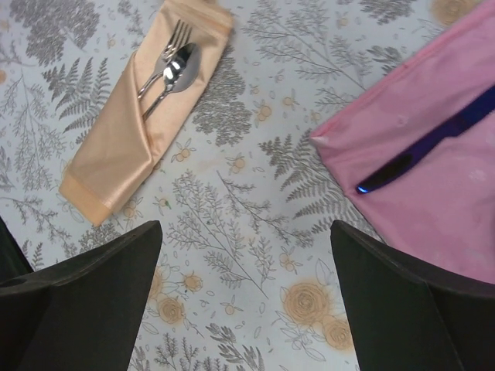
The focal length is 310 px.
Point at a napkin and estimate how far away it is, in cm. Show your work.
Position in the image: (121, 150)
Edge pixels: (113, 89), (179, 128)
Span in pixels = √((179 − 113)² + (128 − 89)²) = 77 px
Actual span ≈ 8.5 cm
Distance = focal length × actual span ÷ span in pixels = 310 × 8.5 ÷ 77 = 34.2 cm
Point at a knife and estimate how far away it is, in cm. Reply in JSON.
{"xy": [482, 106], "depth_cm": 27.1}
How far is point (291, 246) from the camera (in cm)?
30.0
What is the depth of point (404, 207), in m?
0.277
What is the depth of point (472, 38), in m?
0.271
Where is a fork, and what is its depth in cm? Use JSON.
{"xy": [181, 34], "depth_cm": 31.7}
